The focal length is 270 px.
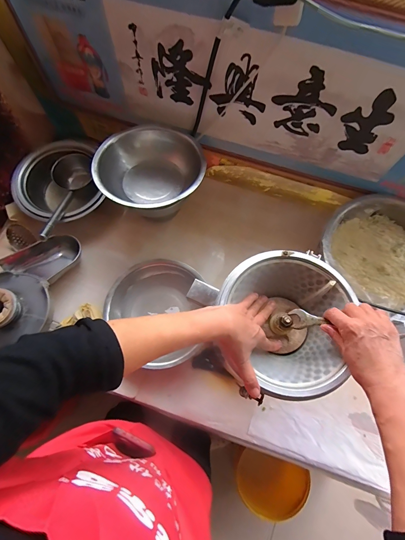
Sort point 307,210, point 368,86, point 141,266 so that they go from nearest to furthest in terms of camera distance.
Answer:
point 368,86 < point 141,266 < point 307,210

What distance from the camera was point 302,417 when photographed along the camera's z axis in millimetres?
773

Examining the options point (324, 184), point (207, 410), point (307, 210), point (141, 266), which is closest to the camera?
point (207, 410)

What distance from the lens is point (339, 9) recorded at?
54.5 cm

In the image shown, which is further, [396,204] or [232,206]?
[232,206]

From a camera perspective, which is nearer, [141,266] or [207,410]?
[207,410]

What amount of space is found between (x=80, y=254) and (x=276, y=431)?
2.604 feet

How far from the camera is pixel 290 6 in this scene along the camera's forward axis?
1.806 feet

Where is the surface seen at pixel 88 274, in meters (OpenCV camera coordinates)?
(-0.384, 0.015, 0.927)

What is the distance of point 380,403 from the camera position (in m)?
0.331

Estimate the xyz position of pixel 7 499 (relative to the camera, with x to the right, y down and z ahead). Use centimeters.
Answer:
(-15.3, 18.0, 21.5)

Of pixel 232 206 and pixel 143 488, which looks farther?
pixel 232 206

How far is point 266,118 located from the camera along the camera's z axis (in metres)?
0.799

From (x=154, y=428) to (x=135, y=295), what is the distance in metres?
0.575

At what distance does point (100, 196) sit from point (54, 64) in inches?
18.96

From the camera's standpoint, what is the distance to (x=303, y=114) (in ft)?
2.454

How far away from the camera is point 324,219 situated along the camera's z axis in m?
1.030

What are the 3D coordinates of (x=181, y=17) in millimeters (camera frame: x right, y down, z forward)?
(-49, -589, 638)

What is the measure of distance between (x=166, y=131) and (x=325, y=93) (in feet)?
1.401

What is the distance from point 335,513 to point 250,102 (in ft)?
4.873

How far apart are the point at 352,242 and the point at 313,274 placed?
0.478 m

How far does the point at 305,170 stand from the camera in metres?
0.924

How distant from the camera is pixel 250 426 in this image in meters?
0.778
